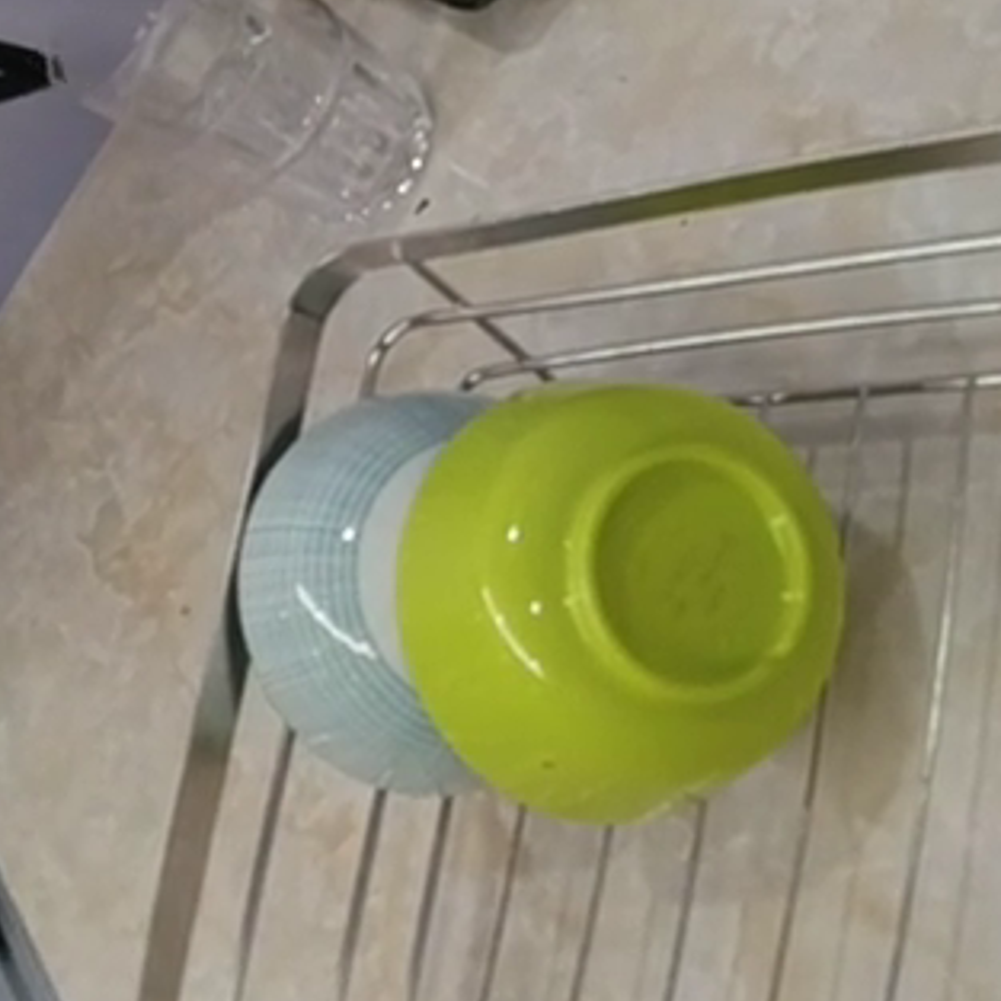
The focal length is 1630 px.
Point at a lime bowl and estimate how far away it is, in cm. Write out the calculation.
Position in the image: (622, 567)
Opposite edges: (398, 602), (842, 602)
Size in the image = 842 - 398 = 444 px
True size ~ 10.5 cm
Distance = focal length * true size / size in the image = 1630 * 10.5 / 444 = 38.5 cm
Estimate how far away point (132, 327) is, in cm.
72.0
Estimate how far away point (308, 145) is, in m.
0.609
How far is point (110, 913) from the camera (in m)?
0.590
